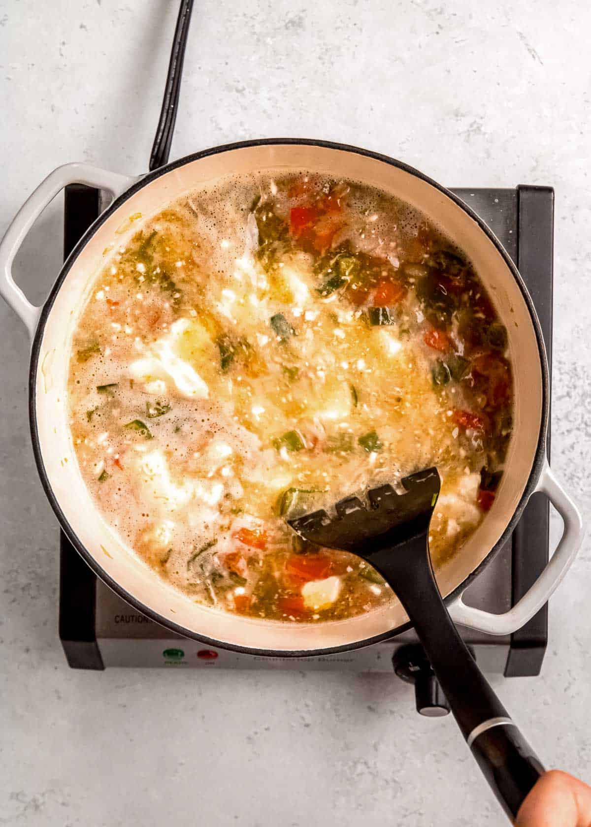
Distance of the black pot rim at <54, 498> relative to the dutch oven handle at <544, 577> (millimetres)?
approx 261 mm
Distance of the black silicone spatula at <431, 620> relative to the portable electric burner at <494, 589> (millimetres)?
approx 107 mm
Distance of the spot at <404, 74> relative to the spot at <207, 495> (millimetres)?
approx 295 mm
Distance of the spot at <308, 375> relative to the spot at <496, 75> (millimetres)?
approx 239 mm
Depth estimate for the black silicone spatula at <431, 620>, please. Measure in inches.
The black silicone spatula at <431, 620> sits about 21.7 in away.
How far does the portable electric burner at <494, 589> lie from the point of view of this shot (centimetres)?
Depth: 64.7 cm.
